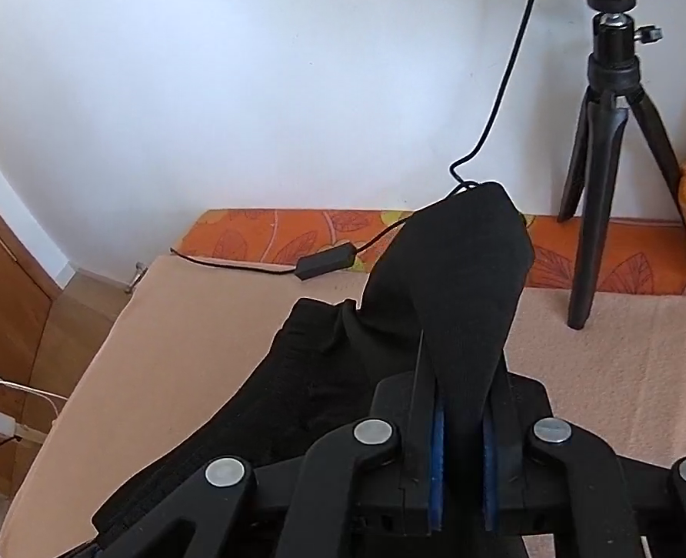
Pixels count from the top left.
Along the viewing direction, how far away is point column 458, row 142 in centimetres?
About 36.9 centimetres

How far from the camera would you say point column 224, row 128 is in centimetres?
About 50.7 centimetres

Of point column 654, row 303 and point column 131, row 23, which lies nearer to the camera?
Point column 654, row 303

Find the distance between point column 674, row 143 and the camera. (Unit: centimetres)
About 26.3 centimetres

